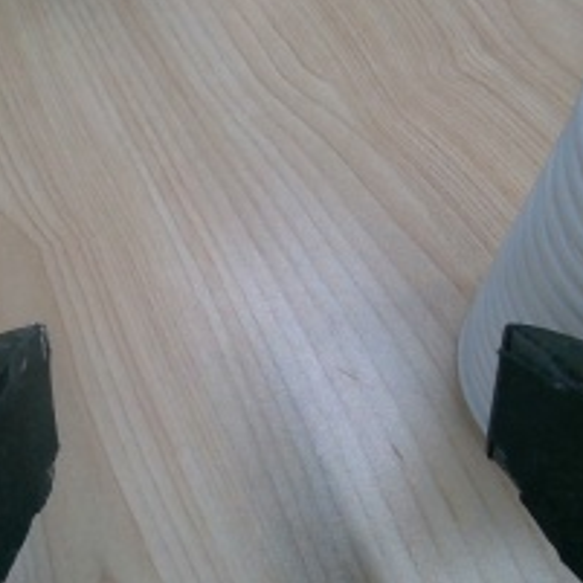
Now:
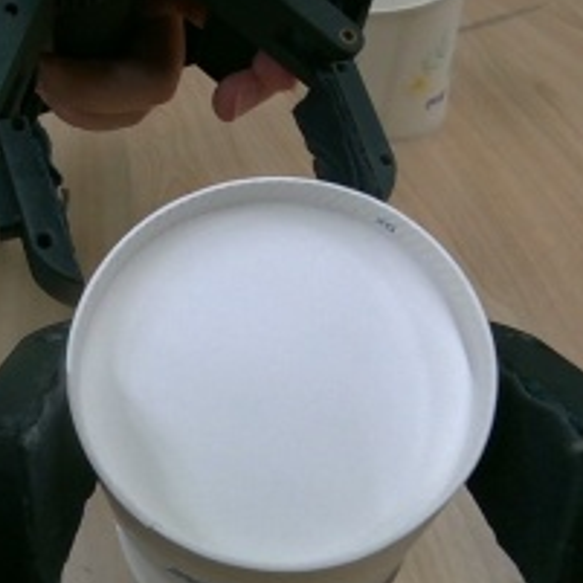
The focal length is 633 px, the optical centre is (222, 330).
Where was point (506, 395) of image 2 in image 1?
on the gripper
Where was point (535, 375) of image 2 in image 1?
on the gripper
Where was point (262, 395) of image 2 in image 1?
out of view
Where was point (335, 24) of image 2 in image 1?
moved
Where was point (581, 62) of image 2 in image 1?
out of view
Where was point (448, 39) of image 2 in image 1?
out of view
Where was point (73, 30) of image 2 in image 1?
out of view
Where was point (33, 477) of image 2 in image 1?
on the gripper
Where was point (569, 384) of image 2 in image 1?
on the gripper
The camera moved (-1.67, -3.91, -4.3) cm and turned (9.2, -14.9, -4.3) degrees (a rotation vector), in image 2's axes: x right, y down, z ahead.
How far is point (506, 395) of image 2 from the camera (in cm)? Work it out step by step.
Match in image 1: it moves with the camera, so can't triangulate
Depth ≈ 8.2 cm
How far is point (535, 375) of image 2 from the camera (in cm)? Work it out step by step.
Match in image 1: it moves with the camera, so can't triangulate
Depth ≈ 8.2 cm
